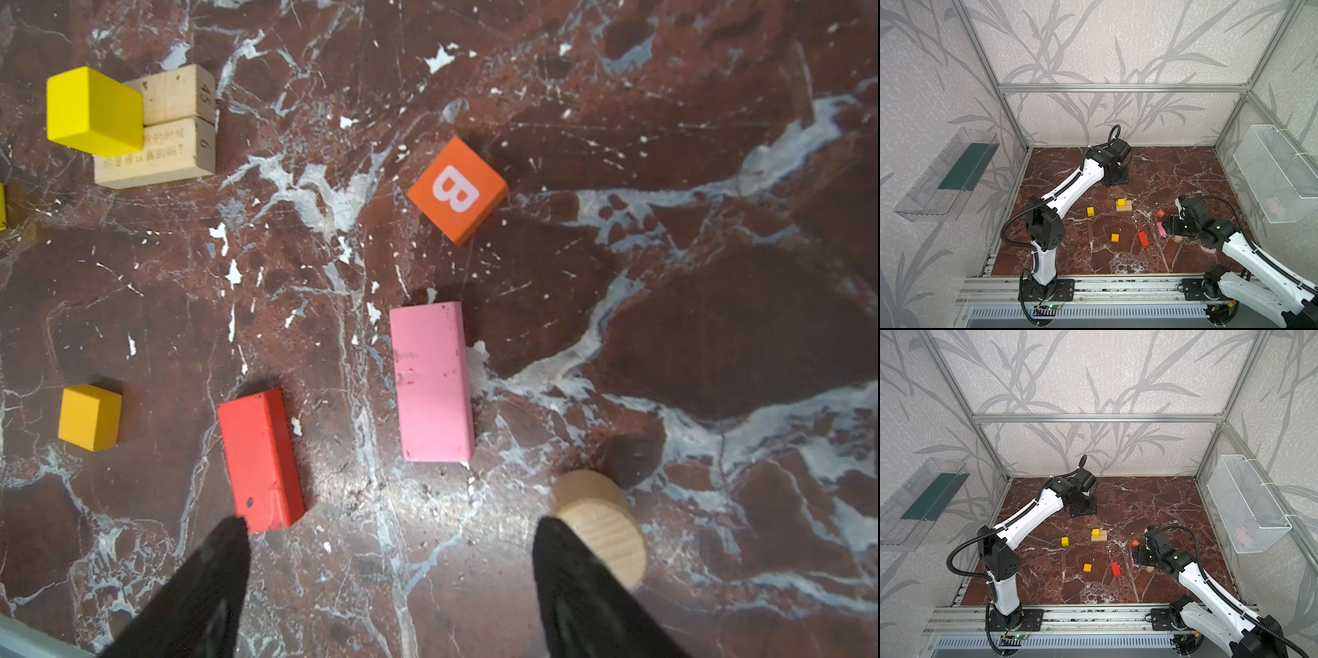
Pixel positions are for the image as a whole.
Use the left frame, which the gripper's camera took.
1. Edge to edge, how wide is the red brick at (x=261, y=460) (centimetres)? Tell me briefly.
The estimated width of the red brick at (x=261, y=460) is 3.3 centimetres.
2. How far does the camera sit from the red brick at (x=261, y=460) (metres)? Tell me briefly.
The distance from the camera to the red brick at (x=261, y=460) is 0.204 metres.
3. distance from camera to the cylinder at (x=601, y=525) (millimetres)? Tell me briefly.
The z-distance from the camera to the cylinder at (x=601, y=525) is 139 millimetres.
